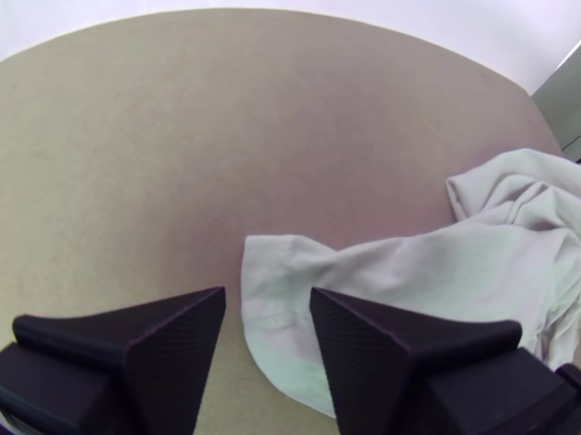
How far from the camera would you say point [280, 113] is?
a. 166 mm
b. 61 mm
c. 100 mm
a

Depth to point [283, 213], please.
a. 141 mm
b. 74 mm
c. 269 mm
a

Point [378, 98] nearer to the lens than point [156, 236]?
a. No
b. Yes
a

How far is point [156, 236] to point [378, 98]?
a. 373 mm
b. 188 mm
b

Point [68, 379] or point [329, 200], farther from camera?
a. point [68, 379]
b. point [329, 200]
b

Give me the range from the camera to point [118, 329].
a. 28 mm
b. 46 mm
c. 17 mm
b

Point [329, 200] to point [118, 329], how far?
a. 60 mm
b. 124 mm
b

